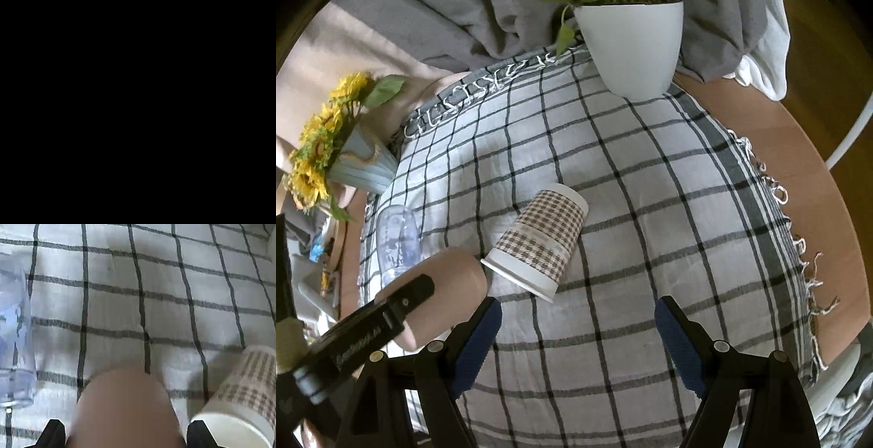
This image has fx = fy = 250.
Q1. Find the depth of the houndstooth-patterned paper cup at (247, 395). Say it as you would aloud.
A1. seventeen centimetres

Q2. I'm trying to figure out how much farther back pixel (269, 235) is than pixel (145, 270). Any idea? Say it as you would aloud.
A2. ten centimetres

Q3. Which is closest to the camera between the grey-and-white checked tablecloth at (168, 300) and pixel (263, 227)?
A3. the grey-and-white checked tablecloth at (168, 300)

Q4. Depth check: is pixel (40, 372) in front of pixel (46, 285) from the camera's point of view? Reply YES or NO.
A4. YES

